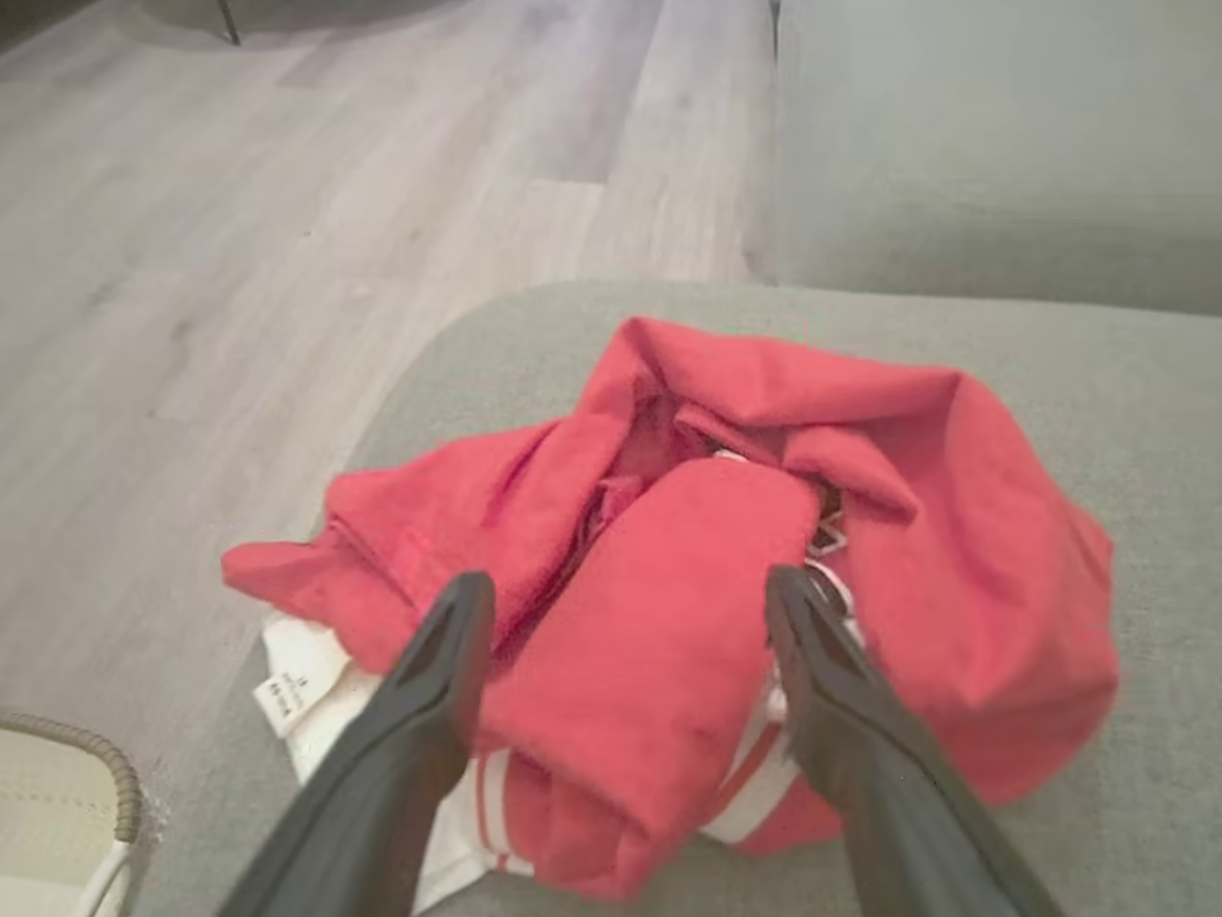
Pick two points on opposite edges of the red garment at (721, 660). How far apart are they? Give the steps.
True size ~ 12.8 cm
Endpoints: (580, 398), (817, 838)
Apparent size = sqrt((817 - 580)**2 + (838 - 398)**2) = 500 px
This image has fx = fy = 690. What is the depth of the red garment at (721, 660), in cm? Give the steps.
Depth = focal length * true size / apparent size = 690 * 12.8 / 500 = 17.7 cm
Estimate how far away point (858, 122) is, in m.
0.565
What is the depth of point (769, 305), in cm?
33.4
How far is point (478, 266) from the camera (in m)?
0.996
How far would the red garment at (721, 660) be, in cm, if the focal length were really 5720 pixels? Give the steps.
Depth = focal length * true size / apparent size = 5720 * 12.8 / 500 = 146.4 cm
